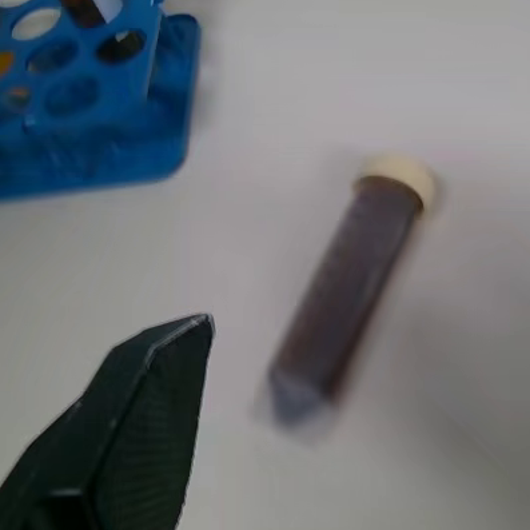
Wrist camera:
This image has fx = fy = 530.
In real life, the brown tube located at (347, 285) is about 12 centimeters long.
The true width of the brown tube located at (347, 285) is 3 centimeters.
